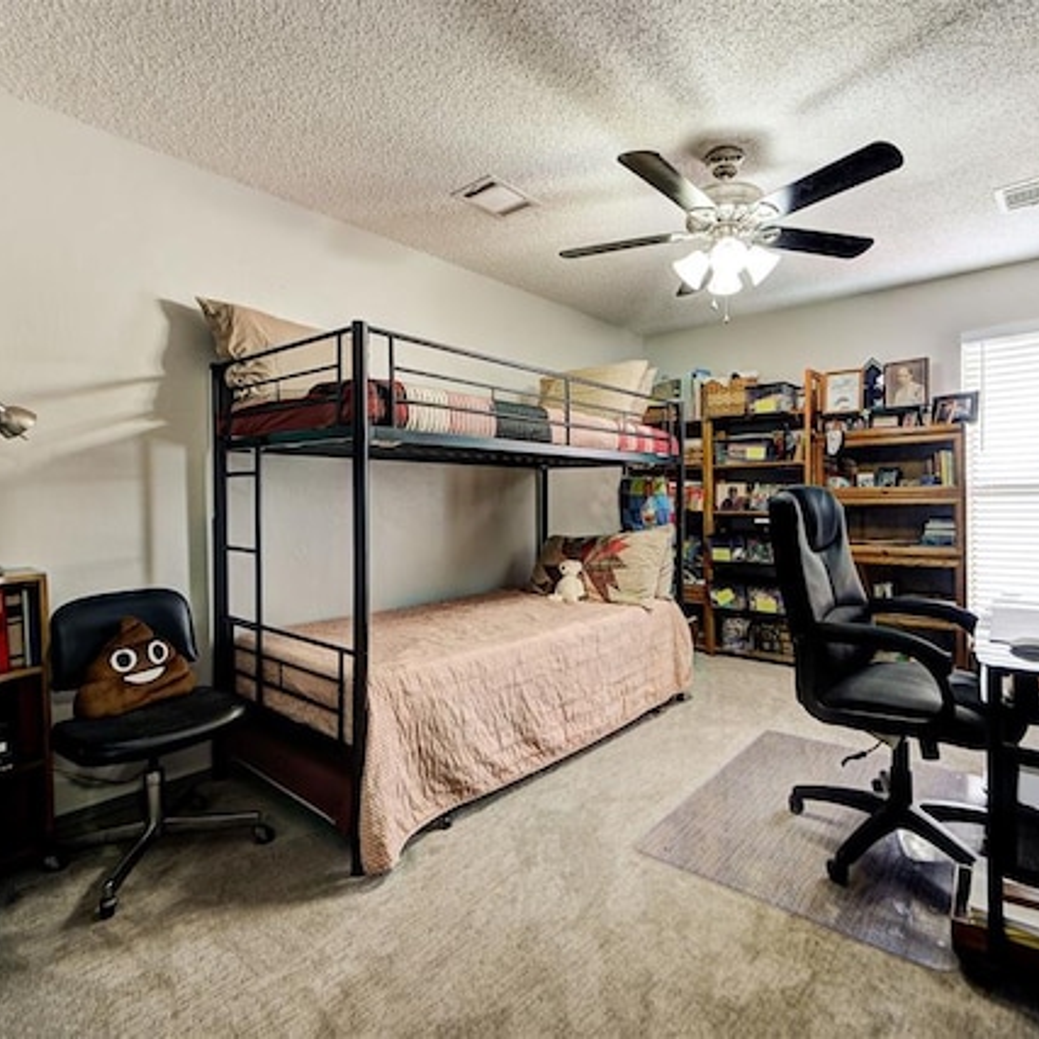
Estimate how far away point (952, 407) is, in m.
3.75
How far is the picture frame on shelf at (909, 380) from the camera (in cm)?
391.6
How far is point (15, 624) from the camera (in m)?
1.95
